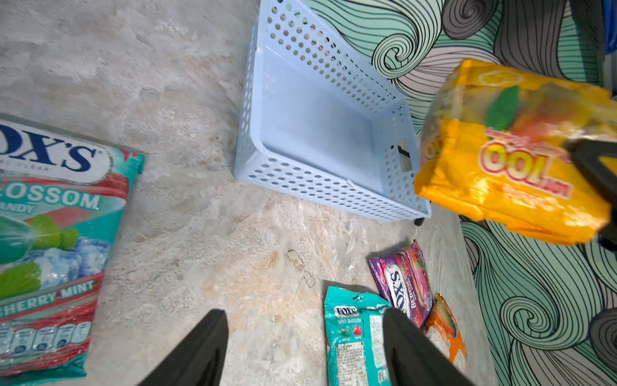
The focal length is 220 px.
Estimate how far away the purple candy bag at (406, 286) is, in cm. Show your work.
Actual size ≈ 12.6 cm
Opposite edges: (394, 254), (421, 325)
Size in the image = √((421 - 394)² + (325 - 254)²) = 76 px
Distance = focal length · actual size / size in the image = 220 · 12.6 / 76 = 36.5 cm
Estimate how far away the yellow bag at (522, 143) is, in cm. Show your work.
Actual size ≈ 13.5 cm
Opposite edges: (505, 224), (537, 75)
Size in the image = √((537 - 505)² + (224 - 75)²) = 152 px
Distance = focal length · actual size / size in the image = 220 · 13.5 / 152 = 19.5 cm
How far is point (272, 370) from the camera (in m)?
0.225
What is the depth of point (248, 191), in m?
0.264
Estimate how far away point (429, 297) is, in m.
0.415
